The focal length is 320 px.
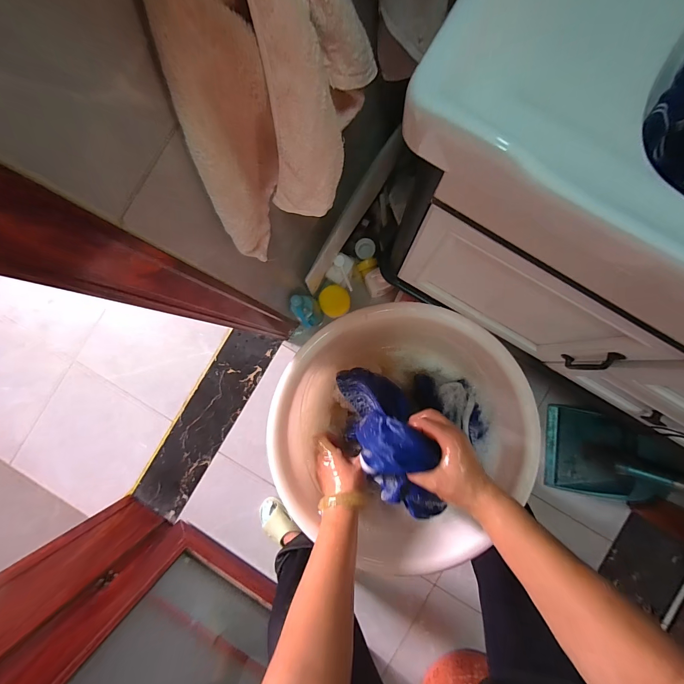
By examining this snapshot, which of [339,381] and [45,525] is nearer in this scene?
[339,381]

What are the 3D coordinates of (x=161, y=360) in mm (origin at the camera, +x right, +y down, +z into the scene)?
(-574, 62, 1057)

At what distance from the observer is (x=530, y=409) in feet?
1.43

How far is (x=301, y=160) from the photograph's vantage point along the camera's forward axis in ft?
1.05

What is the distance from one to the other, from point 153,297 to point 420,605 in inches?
44.12

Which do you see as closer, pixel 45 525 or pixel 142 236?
pixel 142 236

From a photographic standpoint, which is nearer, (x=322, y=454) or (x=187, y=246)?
(x=187, y=246)

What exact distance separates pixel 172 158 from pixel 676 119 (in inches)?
17.95

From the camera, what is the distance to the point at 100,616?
25.71 inches

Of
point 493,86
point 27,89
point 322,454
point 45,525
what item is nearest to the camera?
point 27,89

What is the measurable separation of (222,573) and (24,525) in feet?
1.94

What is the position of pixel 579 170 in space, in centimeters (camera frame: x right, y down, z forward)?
(17.9, -12.8, 24.0)

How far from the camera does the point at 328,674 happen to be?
28.7cm

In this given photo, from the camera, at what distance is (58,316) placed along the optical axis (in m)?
1.06

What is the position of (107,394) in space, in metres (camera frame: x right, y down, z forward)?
(-0.733, 0.169, 1.040)

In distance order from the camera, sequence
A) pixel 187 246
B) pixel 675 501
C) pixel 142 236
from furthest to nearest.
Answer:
1. pixel 675 501
2. pixel 187 246
3. pixel 142 236

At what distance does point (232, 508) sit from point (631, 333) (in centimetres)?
109.5

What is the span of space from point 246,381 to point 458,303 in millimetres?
695

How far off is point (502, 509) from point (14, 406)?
1.35 meters

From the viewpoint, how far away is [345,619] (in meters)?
0.34

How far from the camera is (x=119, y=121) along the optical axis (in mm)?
231

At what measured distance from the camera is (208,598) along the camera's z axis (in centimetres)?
92.9

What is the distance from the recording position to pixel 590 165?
0.792 feet
